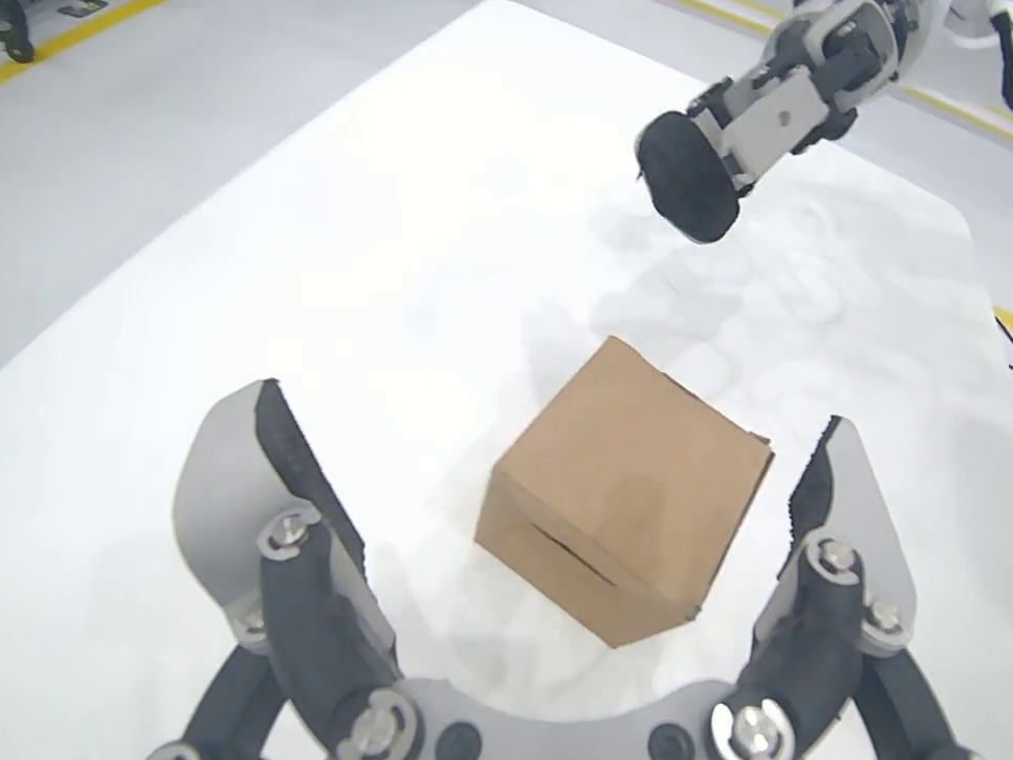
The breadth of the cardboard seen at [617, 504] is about 8 cm.
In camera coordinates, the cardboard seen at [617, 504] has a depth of 17 cm.
